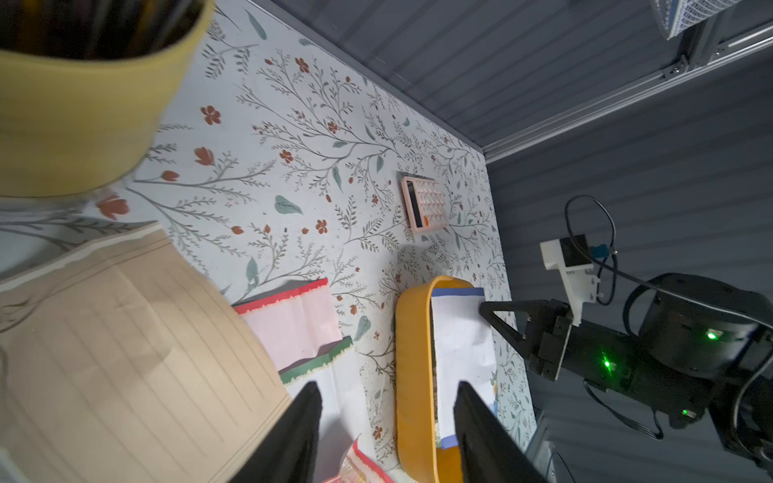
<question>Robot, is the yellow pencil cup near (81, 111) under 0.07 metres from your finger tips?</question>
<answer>No.</answer>
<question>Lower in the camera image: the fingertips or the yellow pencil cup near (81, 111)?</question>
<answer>The fingertips.</answer>
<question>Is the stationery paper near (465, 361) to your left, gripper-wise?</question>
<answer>No.</answer>
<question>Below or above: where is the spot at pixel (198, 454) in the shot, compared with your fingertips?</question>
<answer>Below.</answer>
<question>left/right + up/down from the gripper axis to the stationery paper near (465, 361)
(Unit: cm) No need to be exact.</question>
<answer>10 centimetres right, 19 centimetres down.</answer>
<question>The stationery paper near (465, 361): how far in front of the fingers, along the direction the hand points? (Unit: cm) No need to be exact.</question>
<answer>18 centimetres forward.</answer>
